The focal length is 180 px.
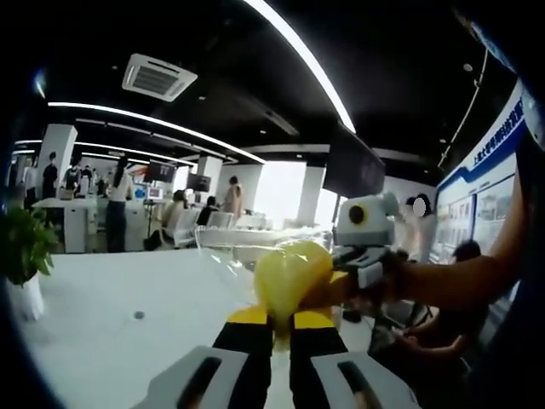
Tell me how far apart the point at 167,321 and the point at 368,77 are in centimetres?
229.0

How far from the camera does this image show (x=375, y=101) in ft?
5.234

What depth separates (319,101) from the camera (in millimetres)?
2027

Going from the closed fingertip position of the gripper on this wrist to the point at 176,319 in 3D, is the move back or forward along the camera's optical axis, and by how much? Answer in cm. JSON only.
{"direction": "forward", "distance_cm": 26.8}

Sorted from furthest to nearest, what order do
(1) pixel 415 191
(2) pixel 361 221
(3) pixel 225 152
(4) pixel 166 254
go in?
(3) pixel 225 152
(1) pixel 415 191
(4) pixel 166 254
(2) pixel 361 221

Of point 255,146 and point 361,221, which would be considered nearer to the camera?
point 361,221

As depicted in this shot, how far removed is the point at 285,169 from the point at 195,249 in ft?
10.695

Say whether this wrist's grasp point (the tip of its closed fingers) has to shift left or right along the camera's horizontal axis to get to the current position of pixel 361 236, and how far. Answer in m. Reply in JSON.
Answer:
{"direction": "right", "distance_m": 0.110}

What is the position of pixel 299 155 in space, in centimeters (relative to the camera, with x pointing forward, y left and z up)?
(369.5, -38.8, 134.7)

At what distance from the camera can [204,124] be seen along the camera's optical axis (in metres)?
3.133

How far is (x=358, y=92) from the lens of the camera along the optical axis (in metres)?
1.540

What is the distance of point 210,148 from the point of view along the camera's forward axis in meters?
4.267

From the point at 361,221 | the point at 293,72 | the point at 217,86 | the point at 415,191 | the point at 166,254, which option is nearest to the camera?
the point at 361,221

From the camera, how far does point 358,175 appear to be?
32.13 inches

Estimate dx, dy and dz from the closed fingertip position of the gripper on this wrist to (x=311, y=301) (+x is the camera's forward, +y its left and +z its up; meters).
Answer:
(0.001, -0.025, -0.012)

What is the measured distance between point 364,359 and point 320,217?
342.3 cm

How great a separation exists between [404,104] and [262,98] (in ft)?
6.243

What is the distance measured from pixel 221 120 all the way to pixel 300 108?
157.7 centimetres

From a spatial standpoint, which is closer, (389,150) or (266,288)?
(266,288)

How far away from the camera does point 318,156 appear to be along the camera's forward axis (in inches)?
138.05

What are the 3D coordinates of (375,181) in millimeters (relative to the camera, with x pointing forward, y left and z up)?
(924, -547, 215)

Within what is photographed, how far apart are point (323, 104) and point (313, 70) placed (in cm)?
101.7

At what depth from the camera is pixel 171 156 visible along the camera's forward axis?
4648 millimetres

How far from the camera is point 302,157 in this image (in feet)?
12.033

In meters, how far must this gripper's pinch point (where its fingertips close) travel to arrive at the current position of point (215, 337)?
0.414

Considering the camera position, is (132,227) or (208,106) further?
(208,106)

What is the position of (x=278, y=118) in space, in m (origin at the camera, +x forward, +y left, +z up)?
(2.529, 0.037, 1.579)
